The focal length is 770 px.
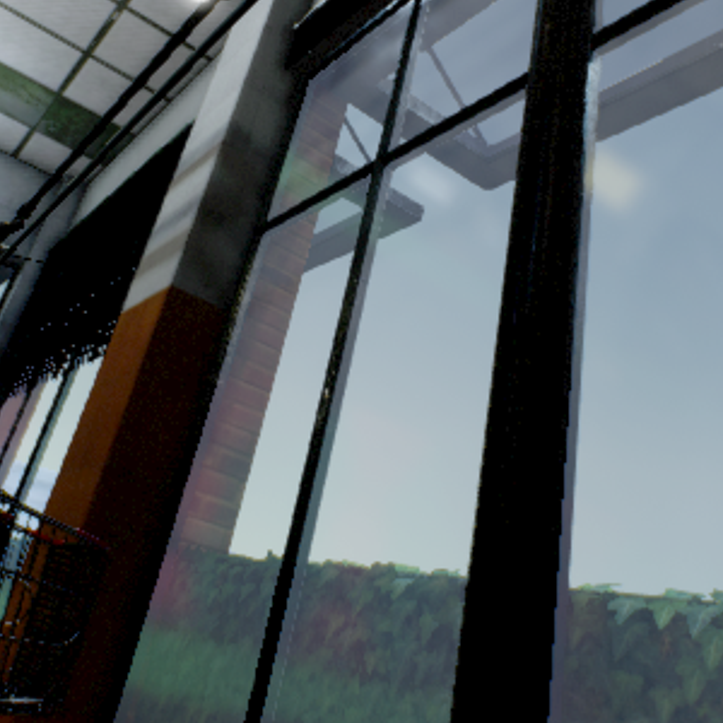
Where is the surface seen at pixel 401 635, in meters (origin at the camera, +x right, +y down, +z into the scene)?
(0.10, 0.73, 2.37)

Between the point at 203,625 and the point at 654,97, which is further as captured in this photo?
the point at 654,97

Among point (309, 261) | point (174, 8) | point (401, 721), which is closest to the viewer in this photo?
point (401, 721)

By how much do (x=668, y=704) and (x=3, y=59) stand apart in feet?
24.3

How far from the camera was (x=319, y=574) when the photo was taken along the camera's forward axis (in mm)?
2740

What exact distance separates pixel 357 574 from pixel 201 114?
3280 mm

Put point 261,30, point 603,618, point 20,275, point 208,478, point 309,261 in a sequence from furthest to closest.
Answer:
point 20,275 > point 309,261 > point 261,30 > point 208,478 > point 603,618

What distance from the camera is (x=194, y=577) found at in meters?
3.47

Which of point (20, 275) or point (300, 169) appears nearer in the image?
point (300, 169)

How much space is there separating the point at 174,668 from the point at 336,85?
3.20 m

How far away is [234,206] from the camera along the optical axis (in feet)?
13.5

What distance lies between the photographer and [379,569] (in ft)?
8.34

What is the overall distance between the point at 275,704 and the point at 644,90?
345 cm

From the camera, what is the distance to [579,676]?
1886 millimetres

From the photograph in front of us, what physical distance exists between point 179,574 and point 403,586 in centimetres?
154

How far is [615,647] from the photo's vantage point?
1794 mm

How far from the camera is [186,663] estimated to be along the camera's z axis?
3.28 m

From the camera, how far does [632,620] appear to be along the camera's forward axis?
1.81m

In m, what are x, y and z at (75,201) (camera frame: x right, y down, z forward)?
(-3.37, -1.91, 8.74)

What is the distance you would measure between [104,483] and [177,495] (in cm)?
33

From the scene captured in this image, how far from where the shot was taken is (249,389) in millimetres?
4017

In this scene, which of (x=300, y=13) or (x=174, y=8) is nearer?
(x=300, y=13)

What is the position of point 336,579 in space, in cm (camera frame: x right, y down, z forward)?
(-9, 67, 269)
